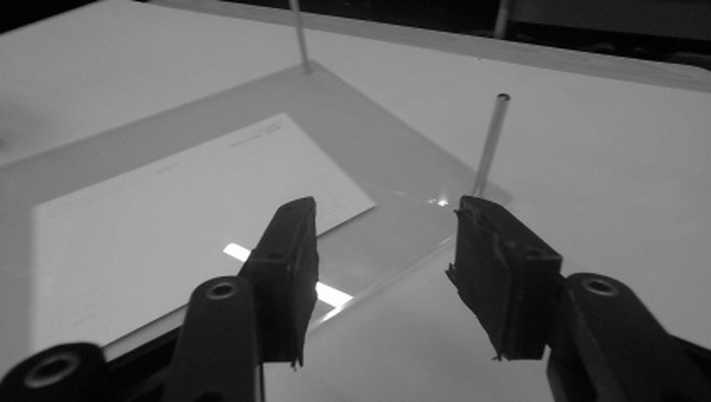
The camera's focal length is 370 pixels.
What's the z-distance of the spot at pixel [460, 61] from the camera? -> about 14 inches
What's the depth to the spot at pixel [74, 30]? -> about 18 inches
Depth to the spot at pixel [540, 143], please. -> about 10 inches
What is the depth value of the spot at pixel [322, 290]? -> about 7 inches
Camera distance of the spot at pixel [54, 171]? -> about 10 inches
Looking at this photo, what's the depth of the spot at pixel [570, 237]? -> about 8 inches
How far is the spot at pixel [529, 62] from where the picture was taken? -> about 15 inches
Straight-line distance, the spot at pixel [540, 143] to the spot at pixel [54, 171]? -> about 14 inches
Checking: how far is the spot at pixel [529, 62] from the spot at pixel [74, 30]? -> about 21 inches
